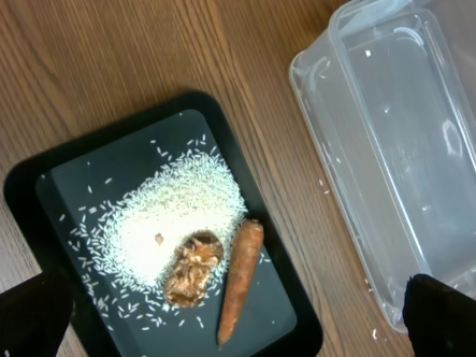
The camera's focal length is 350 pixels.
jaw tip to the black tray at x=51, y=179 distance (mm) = 273
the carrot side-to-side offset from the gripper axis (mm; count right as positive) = 11
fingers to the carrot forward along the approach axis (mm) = 193
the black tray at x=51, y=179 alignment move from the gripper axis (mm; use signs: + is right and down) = -168, 75
